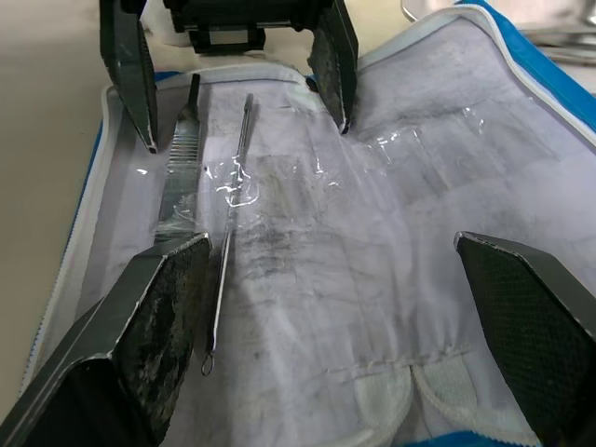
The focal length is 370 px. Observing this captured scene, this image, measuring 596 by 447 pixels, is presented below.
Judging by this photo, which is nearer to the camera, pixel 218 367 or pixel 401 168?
pixel 218 367

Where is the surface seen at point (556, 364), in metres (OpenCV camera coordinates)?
(0.044, 0.024, 0.061)

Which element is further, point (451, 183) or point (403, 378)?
point (451, 183)

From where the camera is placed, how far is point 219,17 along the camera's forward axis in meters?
0.158

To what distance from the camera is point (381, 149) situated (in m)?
0.135

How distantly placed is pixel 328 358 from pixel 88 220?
0.079m

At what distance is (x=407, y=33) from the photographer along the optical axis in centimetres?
16.6

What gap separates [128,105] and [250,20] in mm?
71

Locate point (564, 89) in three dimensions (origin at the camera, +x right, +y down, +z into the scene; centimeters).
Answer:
(9.5, -4.7, 12.9)

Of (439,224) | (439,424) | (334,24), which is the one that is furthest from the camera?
(334,24)

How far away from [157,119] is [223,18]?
58 mm

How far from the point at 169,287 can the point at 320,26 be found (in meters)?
0.133

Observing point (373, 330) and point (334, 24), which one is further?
point (334, 24)

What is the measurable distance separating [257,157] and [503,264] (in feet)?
0.277

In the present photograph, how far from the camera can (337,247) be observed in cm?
10.9

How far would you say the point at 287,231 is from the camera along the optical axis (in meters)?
0.111

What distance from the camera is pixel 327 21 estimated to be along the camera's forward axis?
150mm

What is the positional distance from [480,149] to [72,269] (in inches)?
5.09

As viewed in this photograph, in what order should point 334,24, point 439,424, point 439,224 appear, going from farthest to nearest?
point 334,24, point 439,224, point 439,424

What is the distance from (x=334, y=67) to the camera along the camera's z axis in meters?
0.145

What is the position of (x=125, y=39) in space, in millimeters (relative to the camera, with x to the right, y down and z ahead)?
(-61, -63, 127)

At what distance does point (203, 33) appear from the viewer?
16.5cm

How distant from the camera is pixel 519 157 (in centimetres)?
11.7
